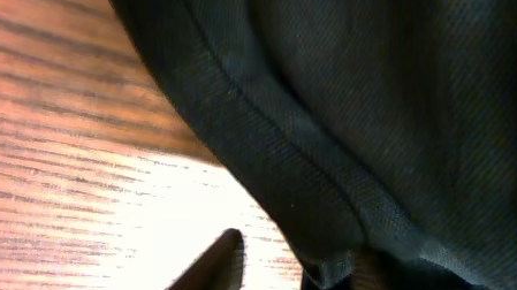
Aligning the fingers with the black fabric at pixel (407, 56), as seen in the wrist camera, takes a vertical move of 0.051 m up.
To center on the black fabric at pixel (407, 56), the arm must translate right.
